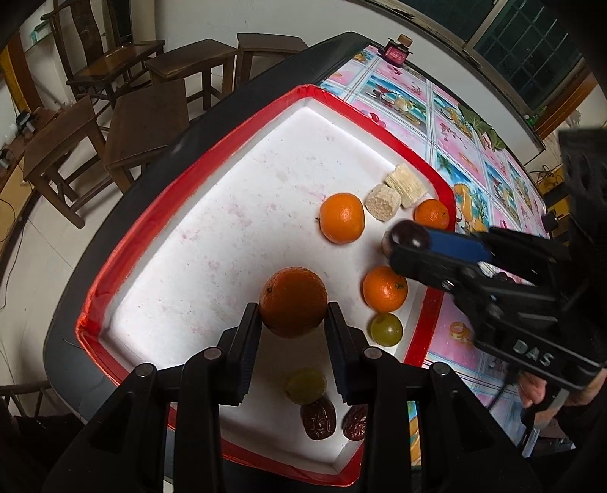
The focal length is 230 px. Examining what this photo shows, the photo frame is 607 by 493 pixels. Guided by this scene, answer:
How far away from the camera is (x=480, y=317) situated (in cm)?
6.9

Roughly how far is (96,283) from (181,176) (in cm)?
8.5

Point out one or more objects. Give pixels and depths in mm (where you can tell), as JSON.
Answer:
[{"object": "green grape", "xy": [386, 329], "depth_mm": 146}, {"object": "red-rimmed white tray", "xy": [213, 182], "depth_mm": 165}, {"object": "tabletop stand dark wooden chairs", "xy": [112, 54]}]

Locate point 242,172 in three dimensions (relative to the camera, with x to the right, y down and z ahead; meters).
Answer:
(-0.040, -0.061, 0.179)

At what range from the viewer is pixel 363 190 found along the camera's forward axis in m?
0.20

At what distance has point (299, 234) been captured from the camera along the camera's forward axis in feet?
0.56

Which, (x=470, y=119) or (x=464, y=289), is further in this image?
(x=470, y=119)

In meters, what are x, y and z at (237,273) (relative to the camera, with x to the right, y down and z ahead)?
(-0.036, 0.017, 0.151)

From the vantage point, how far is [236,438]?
0.11 metres

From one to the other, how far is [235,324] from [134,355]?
7.4 centimetres

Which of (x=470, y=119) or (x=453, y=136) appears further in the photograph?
(x=470, y=119)

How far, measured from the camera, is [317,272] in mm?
166

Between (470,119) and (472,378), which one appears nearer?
(472,378)

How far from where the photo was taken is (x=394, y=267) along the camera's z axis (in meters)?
0.12

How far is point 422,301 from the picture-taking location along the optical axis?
17.5 cm

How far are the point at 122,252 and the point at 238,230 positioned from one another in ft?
0.27

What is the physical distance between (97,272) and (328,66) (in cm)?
42.1

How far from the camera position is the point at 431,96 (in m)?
0.38
